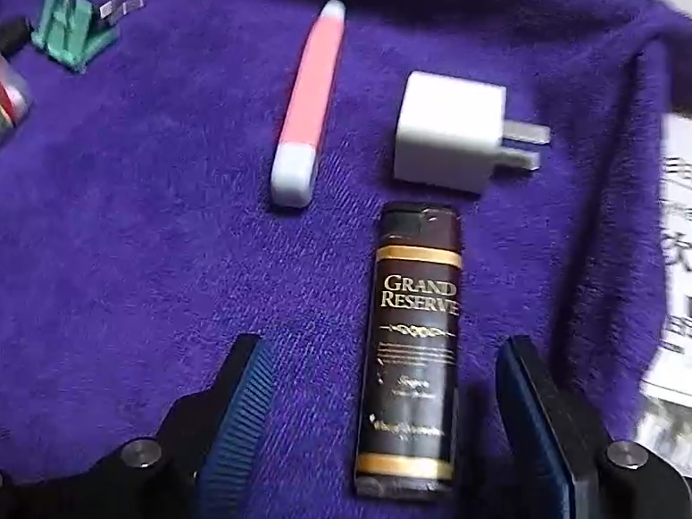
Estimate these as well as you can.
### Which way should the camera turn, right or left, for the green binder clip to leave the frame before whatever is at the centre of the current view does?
Right

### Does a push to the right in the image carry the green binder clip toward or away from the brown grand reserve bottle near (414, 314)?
Toward

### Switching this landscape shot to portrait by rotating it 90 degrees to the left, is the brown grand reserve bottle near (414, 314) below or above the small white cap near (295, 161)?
Above

